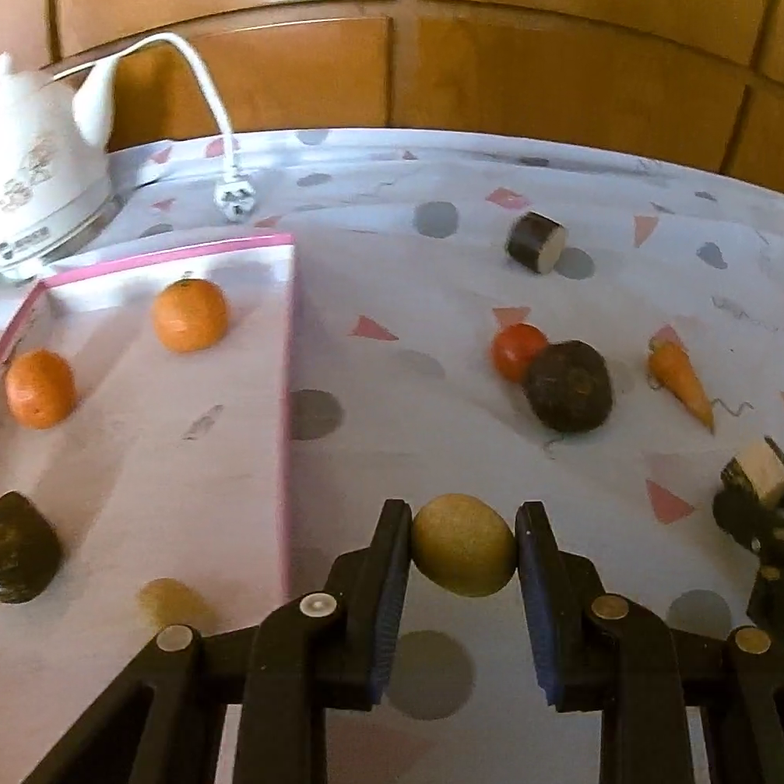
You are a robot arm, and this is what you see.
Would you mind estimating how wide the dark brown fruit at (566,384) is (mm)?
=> The dark brown fruit at (566,384): about 40 mm.
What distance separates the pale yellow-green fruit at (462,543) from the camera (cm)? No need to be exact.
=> 11 cm, roughly.
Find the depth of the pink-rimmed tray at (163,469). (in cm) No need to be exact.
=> That's 17 cm.
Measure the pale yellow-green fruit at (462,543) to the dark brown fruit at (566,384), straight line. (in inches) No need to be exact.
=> 5 in
